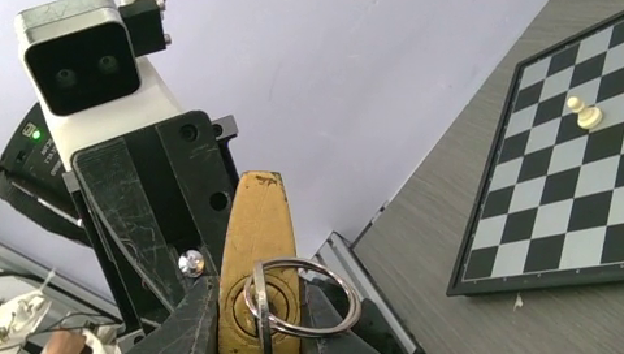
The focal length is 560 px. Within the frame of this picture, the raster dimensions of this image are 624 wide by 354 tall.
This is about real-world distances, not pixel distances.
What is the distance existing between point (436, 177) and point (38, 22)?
59.5 cm

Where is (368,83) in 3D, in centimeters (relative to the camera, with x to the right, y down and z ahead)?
(8.0, -13.3, 83.8)

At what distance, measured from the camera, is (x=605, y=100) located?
0.543 m

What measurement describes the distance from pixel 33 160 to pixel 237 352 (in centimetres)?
24.8

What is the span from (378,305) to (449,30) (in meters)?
0.418

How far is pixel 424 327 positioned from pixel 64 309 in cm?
53.3

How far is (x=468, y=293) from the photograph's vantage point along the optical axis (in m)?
0.536

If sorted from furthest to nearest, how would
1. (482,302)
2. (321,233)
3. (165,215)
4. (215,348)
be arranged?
(321,233)
(482,302)
(165,215)
(215,348)

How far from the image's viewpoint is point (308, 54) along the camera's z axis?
807mm

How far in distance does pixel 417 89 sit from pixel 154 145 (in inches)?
26.38

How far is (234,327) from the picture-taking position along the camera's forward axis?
101mm

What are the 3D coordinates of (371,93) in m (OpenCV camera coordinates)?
(0.085, -0.121, 0.843)

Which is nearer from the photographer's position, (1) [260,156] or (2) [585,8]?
(2) [585,8]

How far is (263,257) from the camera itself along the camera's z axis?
0.384ft

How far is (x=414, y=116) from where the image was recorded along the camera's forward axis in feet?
2.842

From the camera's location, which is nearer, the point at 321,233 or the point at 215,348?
the point at 215,348

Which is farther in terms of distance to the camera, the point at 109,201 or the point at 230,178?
the point at 230,178

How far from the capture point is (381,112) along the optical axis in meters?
0.854

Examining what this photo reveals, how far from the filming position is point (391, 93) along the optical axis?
0.850 m

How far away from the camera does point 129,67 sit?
23.8 cm

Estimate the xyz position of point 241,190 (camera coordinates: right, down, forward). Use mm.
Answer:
(-16, 3, 126)

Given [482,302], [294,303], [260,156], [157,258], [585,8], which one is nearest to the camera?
[294,303]

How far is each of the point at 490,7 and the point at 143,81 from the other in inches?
28.07
